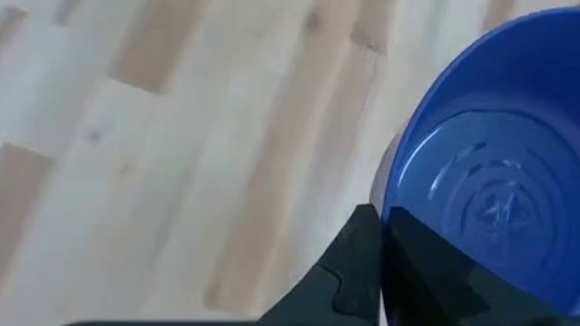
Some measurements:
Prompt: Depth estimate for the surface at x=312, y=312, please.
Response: That's 6.1 cm.

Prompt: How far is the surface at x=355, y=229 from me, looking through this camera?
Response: Roughly 9.1 cm.

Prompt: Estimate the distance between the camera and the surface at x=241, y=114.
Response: 39.6 cm or so.

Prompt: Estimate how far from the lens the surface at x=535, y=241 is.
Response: The depth is 14.0 cm.

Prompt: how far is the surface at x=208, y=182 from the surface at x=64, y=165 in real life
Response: Estimated: 10.5 cm.

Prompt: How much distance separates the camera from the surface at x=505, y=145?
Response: About 14.2 cm.

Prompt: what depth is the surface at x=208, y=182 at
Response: Looks like 38.2 cm.

